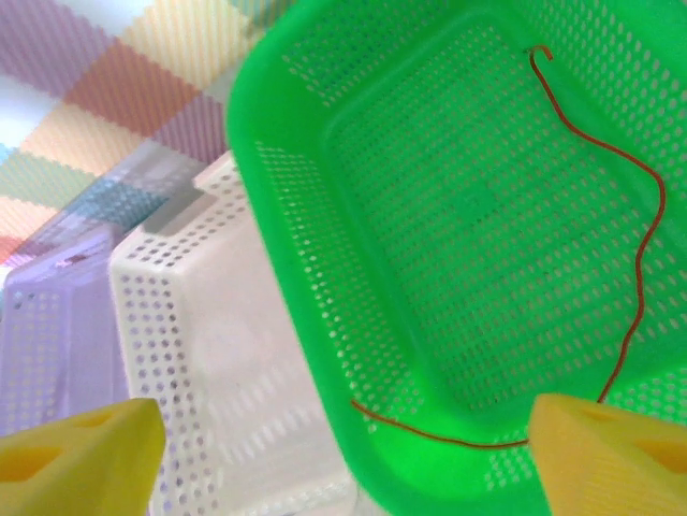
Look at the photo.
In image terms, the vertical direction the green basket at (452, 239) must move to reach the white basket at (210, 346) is down.
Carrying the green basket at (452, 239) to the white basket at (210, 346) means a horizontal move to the left in the frame.
